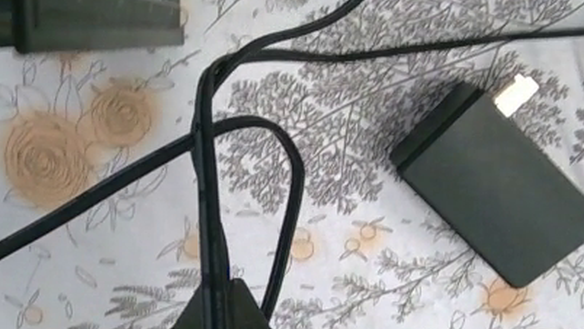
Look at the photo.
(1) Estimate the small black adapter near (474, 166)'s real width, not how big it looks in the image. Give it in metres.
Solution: about 0.042 metres
